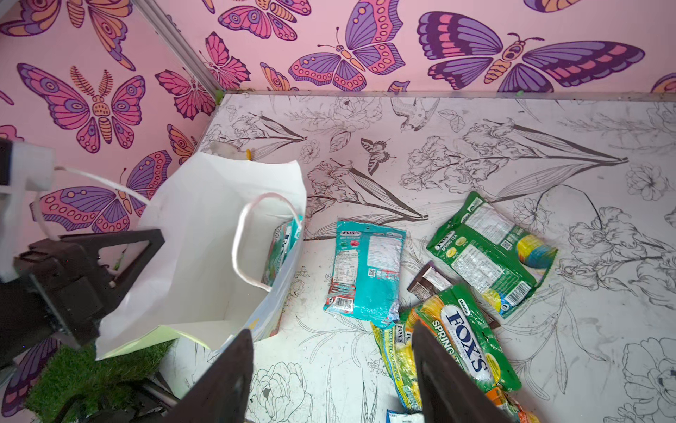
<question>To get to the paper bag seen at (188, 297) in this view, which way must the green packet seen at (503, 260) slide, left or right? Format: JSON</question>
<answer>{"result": "left"}</answer>
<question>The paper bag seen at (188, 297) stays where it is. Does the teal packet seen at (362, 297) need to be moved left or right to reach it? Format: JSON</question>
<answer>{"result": "left"}</answer>
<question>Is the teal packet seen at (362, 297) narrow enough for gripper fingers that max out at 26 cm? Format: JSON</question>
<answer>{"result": true}</answer>
